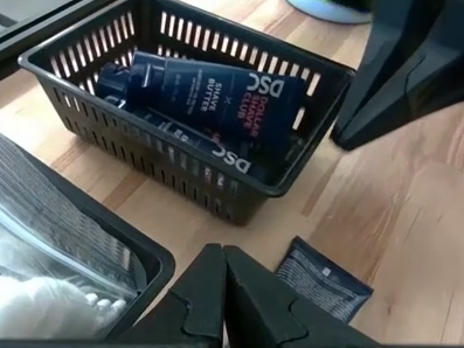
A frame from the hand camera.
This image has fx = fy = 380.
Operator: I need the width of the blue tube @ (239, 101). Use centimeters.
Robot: 3.6 centimeters
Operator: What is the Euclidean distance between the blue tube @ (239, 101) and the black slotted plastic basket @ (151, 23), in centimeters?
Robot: 9.9 centimeters
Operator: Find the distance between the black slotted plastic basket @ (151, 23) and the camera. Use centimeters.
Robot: 26.1 centimeters
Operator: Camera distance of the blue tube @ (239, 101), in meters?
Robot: 0.211 meters
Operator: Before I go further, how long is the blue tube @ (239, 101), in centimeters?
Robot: 9.7 centimeters
